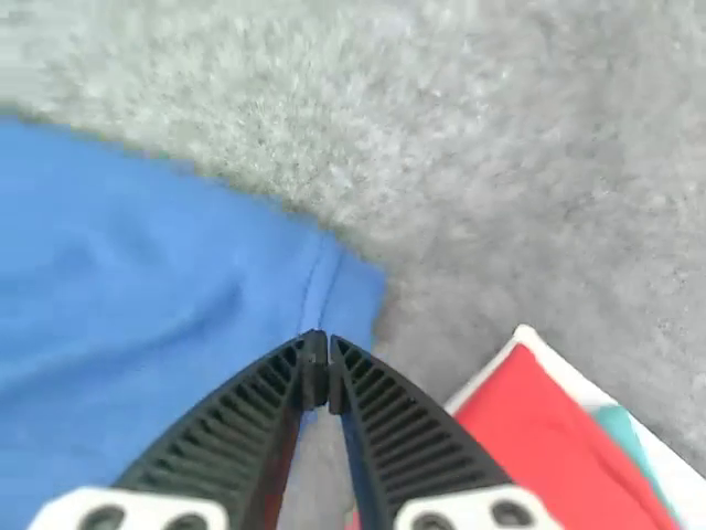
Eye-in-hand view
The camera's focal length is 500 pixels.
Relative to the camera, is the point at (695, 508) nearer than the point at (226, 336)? No.
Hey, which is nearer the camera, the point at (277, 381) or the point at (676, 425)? The point at (277, 381).
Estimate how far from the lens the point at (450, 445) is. ~3.5 inches.
